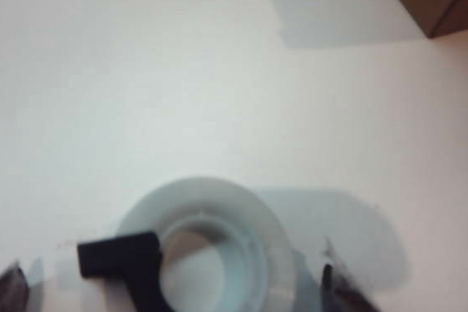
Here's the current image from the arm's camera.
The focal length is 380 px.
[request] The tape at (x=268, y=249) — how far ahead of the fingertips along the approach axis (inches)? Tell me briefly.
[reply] Along the tool axis, the tape at (x=268, y=249) sits beyond the tool tip by 0.4 in.
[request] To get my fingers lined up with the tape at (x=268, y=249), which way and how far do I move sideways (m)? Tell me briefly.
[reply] Taken left-right from the claw, the tape at (x=268, y=249) is located 0.026 m right.
